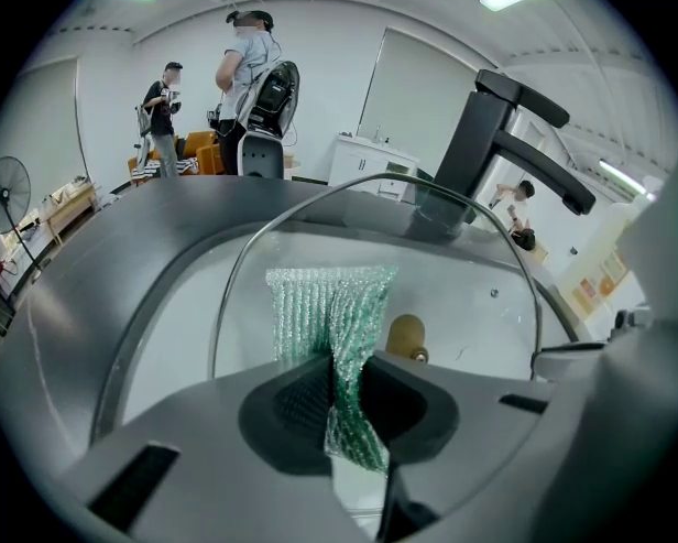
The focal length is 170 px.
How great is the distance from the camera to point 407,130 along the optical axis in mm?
1821

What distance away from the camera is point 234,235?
4.04 inches

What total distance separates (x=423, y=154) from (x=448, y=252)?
2.868 metres

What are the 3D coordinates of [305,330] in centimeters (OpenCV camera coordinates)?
(-2.1, 3.7, 9.8)

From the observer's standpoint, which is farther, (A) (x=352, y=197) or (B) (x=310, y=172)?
(B) (x=310, y=172)

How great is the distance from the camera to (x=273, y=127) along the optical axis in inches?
29.28

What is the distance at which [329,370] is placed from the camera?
0.092 metres

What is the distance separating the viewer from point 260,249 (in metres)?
0.118

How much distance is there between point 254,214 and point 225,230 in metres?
0.027

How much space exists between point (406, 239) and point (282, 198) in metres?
0.117

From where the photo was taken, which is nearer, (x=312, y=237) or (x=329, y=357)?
(x=329, y=357)

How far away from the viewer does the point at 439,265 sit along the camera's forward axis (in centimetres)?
15.5

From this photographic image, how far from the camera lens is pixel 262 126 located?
708mm

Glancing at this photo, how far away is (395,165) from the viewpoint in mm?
1785

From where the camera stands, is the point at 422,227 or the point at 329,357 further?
the point at 422,227

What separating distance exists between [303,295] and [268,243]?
52 mm

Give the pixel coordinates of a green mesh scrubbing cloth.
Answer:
(325,308)

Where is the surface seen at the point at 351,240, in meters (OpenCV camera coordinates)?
(0.010, -0.025, 0.132)
